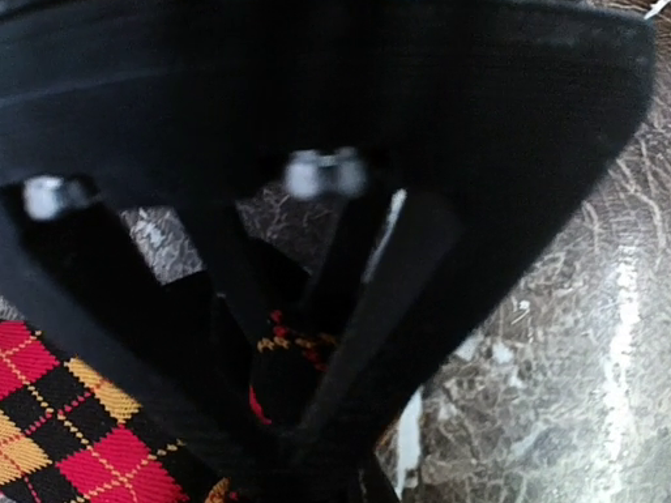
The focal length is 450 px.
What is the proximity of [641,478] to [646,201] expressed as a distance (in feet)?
0.23

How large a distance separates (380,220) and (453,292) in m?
0.06

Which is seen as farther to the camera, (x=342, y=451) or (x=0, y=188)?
(x=342, y=451)

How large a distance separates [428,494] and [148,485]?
0.08 m

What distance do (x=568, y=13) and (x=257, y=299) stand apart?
3.30 inches

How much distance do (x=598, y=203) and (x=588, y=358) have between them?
0.137 feet

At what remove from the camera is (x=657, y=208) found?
0.329 feet

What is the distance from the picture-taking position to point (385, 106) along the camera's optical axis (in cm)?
2.7

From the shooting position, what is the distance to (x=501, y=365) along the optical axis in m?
0.10

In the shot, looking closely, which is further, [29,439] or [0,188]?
[29,439]

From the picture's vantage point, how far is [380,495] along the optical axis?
76mm

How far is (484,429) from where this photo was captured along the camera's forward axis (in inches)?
3.78

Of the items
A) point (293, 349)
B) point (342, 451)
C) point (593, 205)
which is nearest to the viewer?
point (342, 451)

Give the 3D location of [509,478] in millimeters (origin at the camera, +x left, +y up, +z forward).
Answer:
(-41, -53, 90)

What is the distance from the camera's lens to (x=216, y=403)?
0.05 metres

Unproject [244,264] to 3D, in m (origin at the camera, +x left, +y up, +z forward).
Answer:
(0.019, -0.003, 0.095)

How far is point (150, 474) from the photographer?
10.8cm

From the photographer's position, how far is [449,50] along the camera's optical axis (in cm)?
2.5

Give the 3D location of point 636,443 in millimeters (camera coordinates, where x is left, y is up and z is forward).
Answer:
(-72, -45, 83)

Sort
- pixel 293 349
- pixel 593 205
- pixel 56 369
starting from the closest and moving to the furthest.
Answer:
pixel 293 349 → pixel 593 205 → pixel 56 369

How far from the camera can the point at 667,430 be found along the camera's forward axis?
3.19 inches

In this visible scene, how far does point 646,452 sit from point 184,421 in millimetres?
101

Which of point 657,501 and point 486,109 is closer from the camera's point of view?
point 486,109
